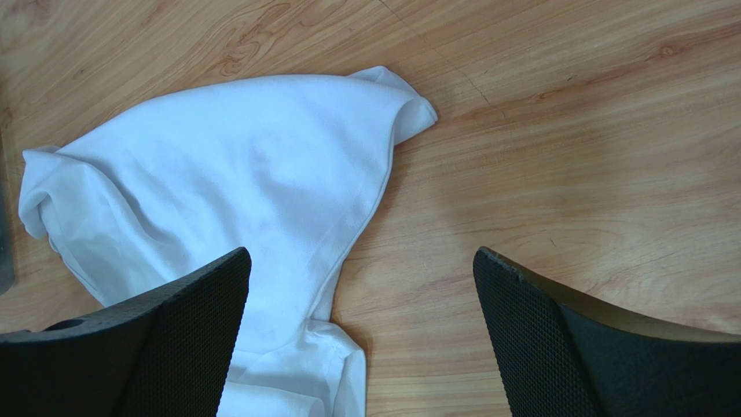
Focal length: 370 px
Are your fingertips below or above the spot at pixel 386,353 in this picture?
Above

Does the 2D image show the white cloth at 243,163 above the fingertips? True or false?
True

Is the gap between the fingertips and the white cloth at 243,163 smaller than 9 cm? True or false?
False

